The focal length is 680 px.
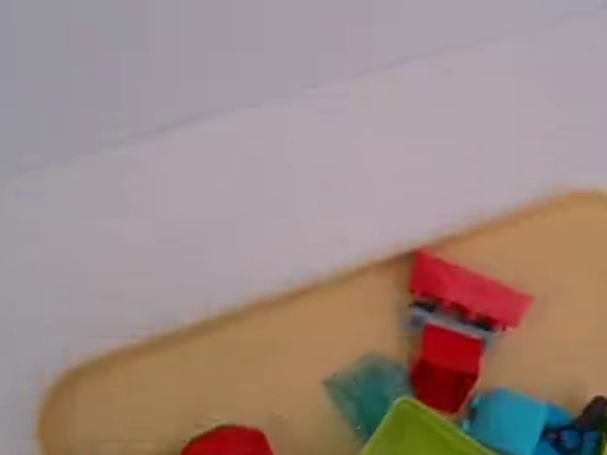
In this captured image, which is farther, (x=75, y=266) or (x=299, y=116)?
(x=299, y=116)

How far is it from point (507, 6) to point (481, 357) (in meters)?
0.27

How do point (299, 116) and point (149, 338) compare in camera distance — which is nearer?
point (149, 338)

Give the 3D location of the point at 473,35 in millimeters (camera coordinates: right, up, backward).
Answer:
(127, 142, -506)

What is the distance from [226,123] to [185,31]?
78 millimetres

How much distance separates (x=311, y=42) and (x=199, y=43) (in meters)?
0.08

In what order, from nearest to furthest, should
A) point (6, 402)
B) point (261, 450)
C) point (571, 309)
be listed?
point (261, 450) → point (6, 402) → point (571, 309)

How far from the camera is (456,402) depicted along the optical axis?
346mm

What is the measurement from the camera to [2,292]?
1.196ft

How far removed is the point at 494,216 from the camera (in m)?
0.43

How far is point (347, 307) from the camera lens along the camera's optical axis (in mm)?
379

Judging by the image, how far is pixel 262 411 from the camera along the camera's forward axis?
1.124 feet

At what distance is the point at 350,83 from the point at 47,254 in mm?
231

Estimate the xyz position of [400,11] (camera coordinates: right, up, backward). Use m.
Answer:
(0.064, 0.140, -0.447)

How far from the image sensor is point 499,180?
449mm

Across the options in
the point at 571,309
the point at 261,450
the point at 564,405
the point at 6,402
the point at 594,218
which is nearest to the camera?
the point at 261,450

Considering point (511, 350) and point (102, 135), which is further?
point (102, 135)

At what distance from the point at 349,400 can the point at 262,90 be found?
0.695 feet

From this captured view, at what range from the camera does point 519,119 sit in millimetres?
481

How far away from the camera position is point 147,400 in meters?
0.34

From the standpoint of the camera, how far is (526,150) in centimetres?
46.5

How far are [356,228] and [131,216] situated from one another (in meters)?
0.13

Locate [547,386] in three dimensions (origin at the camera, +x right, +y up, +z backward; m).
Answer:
(0.138, -0.090, -0.369)
